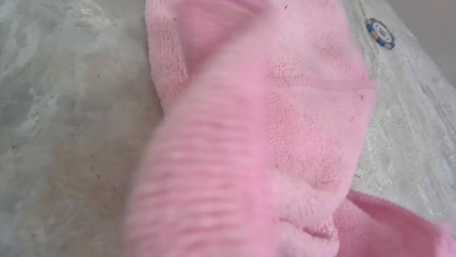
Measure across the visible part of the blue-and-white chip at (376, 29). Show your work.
True span ≈ 4.2 cm
Edges: (368, 18), (392, 49)
Apparent span = √((392 − 368)² + (49 − 18)²) = 39 px
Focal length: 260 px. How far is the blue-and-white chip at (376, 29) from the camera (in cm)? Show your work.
Distance from the camera = focal length × true span ÷ apparent span = 260 × 4.2 ÷ 39 = 28.0 cm
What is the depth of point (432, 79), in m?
0.305
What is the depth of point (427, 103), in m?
0.270
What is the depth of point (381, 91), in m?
0.239
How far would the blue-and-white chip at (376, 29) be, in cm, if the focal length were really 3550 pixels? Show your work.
Distance from the camera = focal length × true span ÷ apparent span = 3550 × 4.2 ÷ 39 = 382.3 cm
